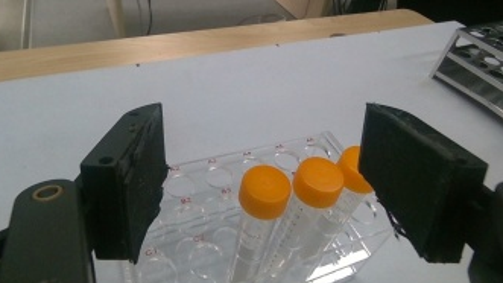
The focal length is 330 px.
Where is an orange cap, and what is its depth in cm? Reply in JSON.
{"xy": [263, 193], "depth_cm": 13.3}
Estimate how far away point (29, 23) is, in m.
1.781
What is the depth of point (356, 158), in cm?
15.2
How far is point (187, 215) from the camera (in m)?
0.180
